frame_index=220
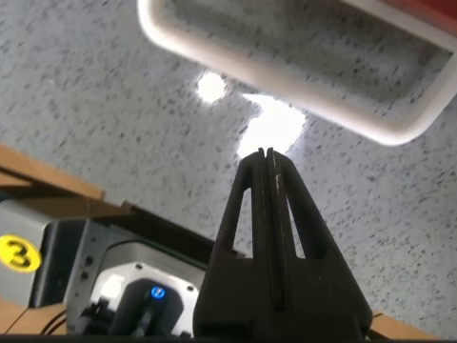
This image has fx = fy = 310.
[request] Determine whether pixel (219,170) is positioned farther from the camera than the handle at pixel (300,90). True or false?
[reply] true
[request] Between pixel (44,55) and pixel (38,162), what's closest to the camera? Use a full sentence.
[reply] Of the two, pixel (44,55) and pixel (38,162), the one nearest the camera is pixel (44,55).
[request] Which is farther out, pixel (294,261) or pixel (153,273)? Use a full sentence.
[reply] Given pixel (294,261) and pixel (153,273), the farther one from the lens is pixel (153,273).
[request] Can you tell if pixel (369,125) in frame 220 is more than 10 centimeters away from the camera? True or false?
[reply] true
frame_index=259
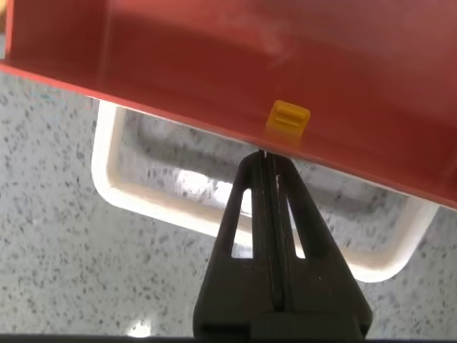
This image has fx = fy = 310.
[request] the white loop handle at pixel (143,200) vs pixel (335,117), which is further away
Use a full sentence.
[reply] Checking the white loop handle at pixel (143,200) against pixel (335,117), the farther from the camera turns out to be the white loop handle at pixel (143,200).
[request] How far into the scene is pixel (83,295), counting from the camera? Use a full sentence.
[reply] The camera sees pixel (83,295) at a depth of 21.5 centimeters.
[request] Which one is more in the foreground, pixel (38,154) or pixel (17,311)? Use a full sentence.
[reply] Weighing pixel (38,154) against pixel (17,311) for camera distance, the nearer is pixel (38,154).
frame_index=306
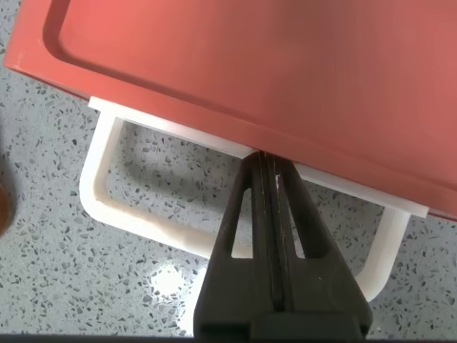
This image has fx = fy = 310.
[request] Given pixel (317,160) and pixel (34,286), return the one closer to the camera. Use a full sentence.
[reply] Between pixel (317,160) and pixel (34,286), the one more in the foreground is pixel (317,160).
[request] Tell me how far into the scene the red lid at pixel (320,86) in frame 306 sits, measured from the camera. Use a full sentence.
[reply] The estimated depth of the red lid at pixel (320,86) in frame 306 from the camera is 10.3 centimeters.
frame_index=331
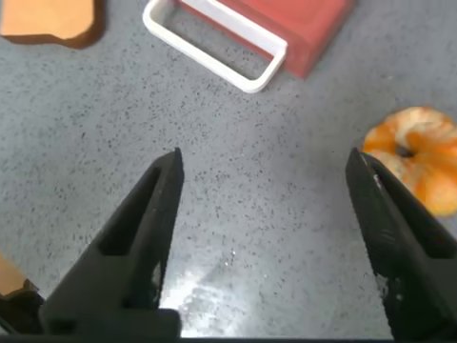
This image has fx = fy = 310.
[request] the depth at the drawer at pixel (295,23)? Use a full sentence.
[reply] The drawer at pixel (295,23) is at a depth of 26.5 centimeters.
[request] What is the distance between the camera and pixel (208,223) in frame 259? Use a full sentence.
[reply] Pixel (208,223) in frame 259 has a depth from the camera of 17.7 centimeters.
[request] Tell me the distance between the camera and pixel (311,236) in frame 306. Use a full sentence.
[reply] Relative to the camera, pixel (311,236) in frame 306 sits at a depth of 8.5 centimeters.
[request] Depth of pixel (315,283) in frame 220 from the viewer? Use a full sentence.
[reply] By my estimate, pixel (315,283) in frame 220 is 7.3 centimeters from the camera.
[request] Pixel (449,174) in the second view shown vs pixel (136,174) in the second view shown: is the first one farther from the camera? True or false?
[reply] false
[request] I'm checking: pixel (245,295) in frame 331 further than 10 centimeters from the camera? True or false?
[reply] true
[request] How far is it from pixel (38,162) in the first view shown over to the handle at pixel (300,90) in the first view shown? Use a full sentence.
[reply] The vector from pixel (38,162) in the first view shown to the handle at pixel (300,90) in the first view shown has a length of 21.2 centimeters.
